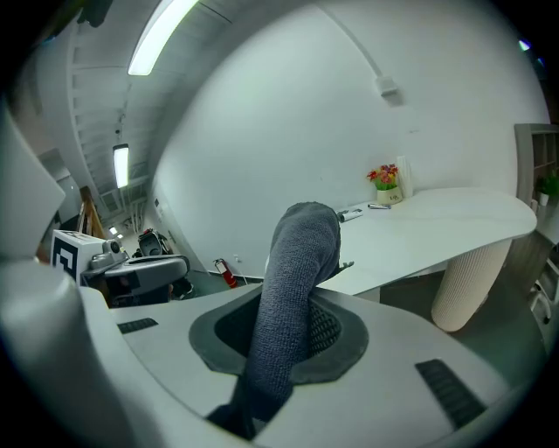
Query: Along the viewing direction, how far away is the cloth at [292, 297]?
Result: 0.072 m.
Query: Where along the depth axis is the spot at pixel [353, 210], counting from the camera?
Result: 0.674 m.
Query: Along the viewing direction, how far away is the spot at pixel [328, 196]?
Result: 0.792 m.
Query: How much farther than the spot at pixel [322, 298] is the spot at pixel [180, 132] from the camera?
Result: 1.049 m.
Query: Estimate depth: the spot at pixel [227, 244].
Result: 1.562 m.
